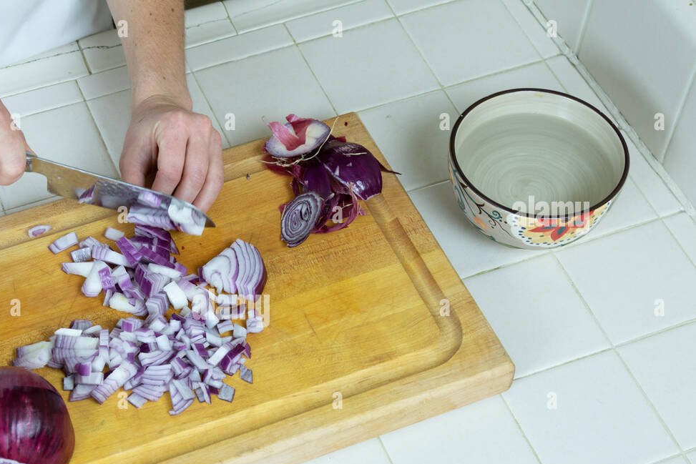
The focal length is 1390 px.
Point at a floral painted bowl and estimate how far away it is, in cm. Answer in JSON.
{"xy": [535, 166], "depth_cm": 114.5}
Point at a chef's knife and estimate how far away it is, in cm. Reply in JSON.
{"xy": [103, 187], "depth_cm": 107.5}
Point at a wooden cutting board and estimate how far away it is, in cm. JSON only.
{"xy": [149, 462], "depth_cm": 102.3}
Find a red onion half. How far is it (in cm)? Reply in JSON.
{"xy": [8, 430], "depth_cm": 97.1}
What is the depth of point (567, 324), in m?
1.11
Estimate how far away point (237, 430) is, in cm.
103.6
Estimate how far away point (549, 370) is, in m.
1.09
